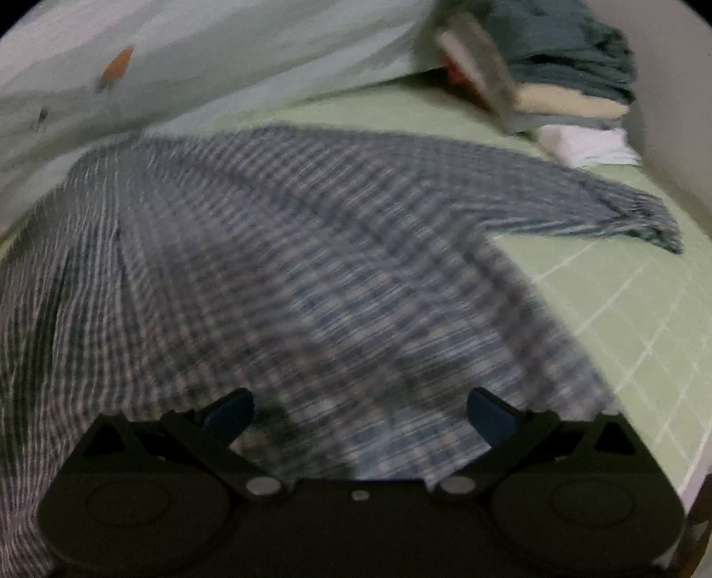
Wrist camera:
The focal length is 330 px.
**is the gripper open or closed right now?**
the gripper is open, with a wide gap between its two fingers.

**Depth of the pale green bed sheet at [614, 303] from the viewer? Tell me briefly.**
Estimated at 189 mm.

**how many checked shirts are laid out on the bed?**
just one

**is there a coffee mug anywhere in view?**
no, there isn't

